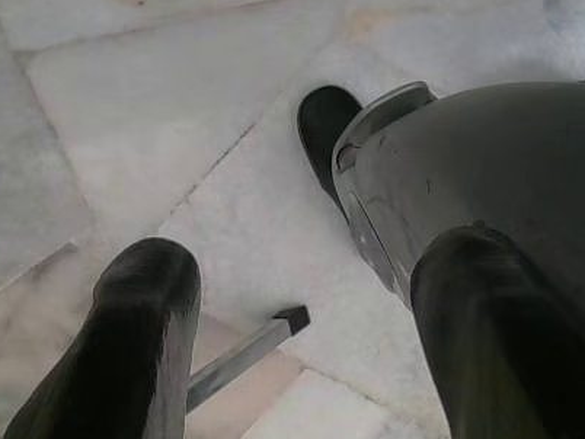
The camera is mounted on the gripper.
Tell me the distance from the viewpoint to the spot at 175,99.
57.5 cm

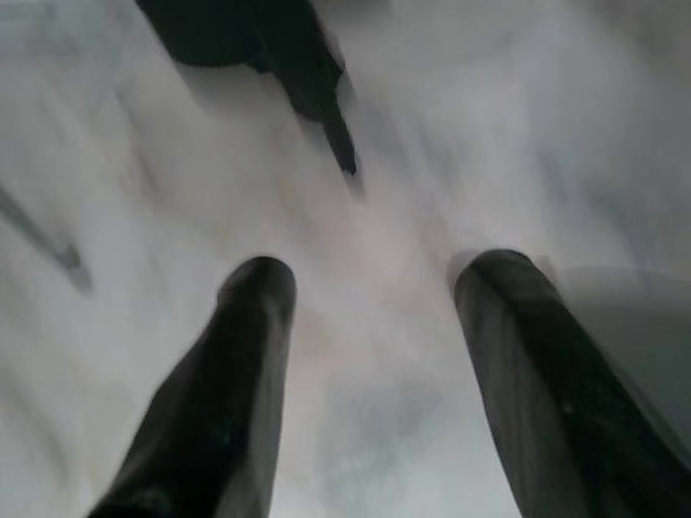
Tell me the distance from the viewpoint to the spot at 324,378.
62.2 cm

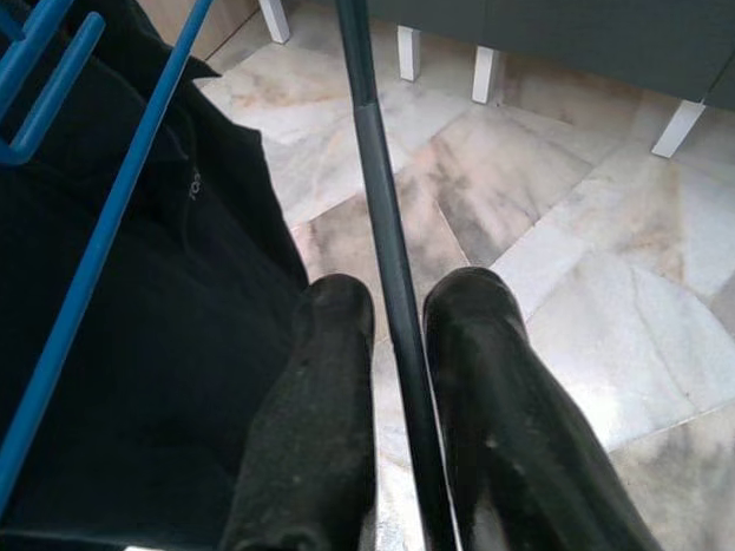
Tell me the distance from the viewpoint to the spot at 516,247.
89.2 cm

